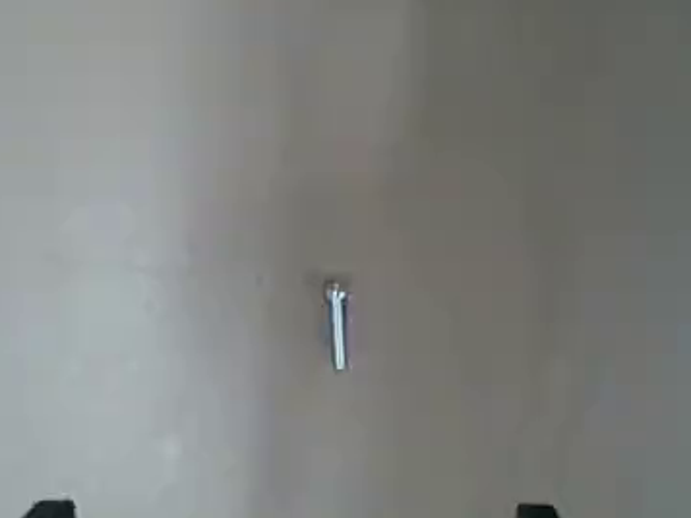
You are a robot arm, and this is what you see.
The estimated depth of the spot at (248,29) from the camera is two hundred seventy-two millimetres.
The 3D distance between the spot at (585,209) and the spot at (353,515) comes to one hundred fifty-seven millimetres.
From where the picture was taken, the spot at (637,180) is about two hundred ninety-one millimetres away.
By my estimate, the spot at (599,149) is two hundred eighty-seven millimetres from the camera.
The segment joining the spot at (595,410) and the spot at (599,149) has a length of one hundred seven millimetres.
The camera depth at the spot at (595,410) is three hundred nine millimetres.
The camera is separated from the spot at (585,209) by two hundred ninety-two millimetres.
Relative to the camera, the spot at (353,515) sits at a depth of three hundred thirteen millimetres.
